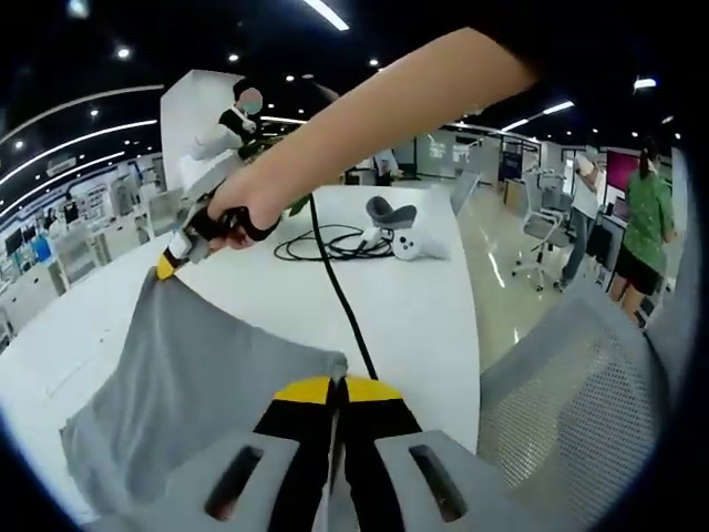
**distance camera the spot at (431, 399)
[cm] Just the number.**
21.9

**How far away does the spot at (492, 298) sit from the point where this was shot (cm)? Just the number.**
178.5

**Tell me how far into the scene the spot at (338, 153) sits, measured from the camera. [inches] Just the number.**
6.5

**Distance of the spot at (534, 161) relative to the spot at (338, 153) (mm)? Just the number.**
7261

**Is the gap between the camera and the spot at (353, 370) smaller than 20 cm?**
No.

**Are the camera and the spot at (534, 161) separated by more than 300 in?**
No.

